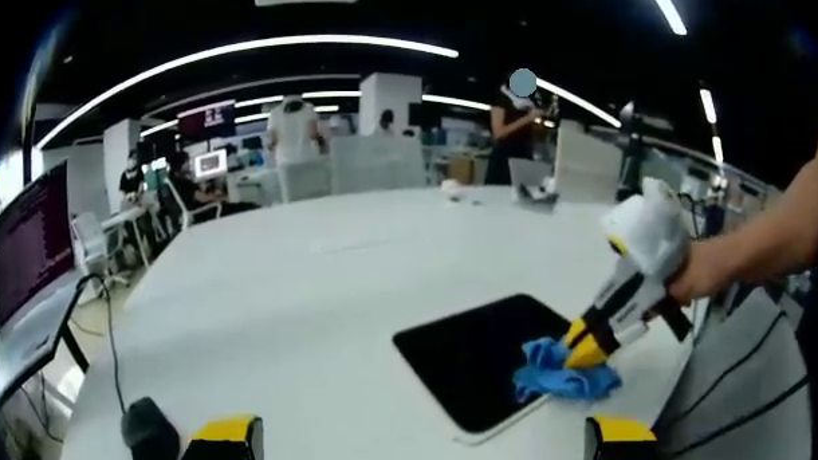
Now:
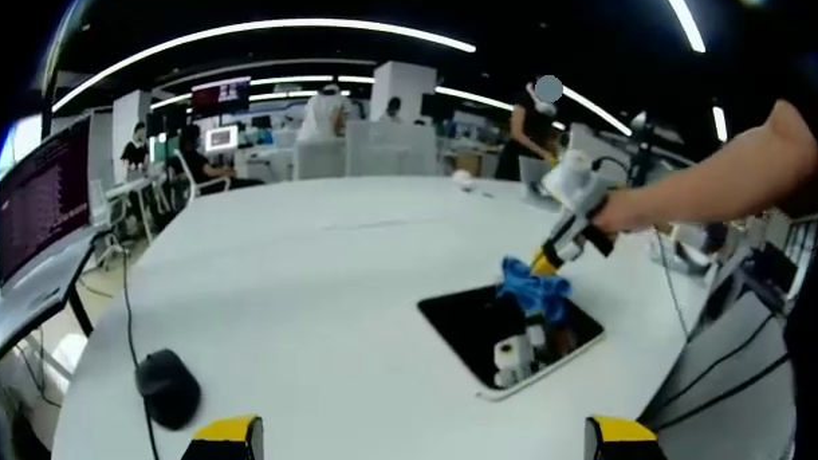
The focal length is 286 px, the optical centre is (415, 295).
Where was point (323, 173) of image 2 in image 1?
[313, 192]
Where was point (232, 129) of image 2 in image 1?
[221, 153]
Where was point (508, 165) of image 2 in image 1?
[497, 168]
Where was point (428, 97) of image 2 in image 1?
[415, 106]
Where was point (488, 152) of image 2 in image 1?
[479, 156]
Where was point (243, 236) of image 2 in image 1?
[225, 270]
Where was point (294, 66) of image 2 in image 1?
[279, 85]
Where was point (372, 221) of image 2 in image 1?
[354, 244]
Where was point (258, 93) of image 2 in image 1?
[245, 114]
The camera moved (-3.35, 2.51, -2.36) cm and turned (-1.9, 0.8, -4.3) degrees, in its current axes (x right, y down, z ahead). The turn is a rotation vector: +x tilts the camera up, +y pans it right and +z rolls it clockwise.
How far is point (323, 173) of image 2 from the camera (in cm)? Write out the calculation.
Match in image 1: (313, 192)
Lens distortion: too large to triangulate
Depth by eye ≈ 160.5 cm
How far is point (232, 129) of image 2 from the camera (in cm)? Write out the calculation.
Match in image 1: (221, 153)
Lens distortion: too large to triangulate
Depth by eye ≈ 205.6 cm
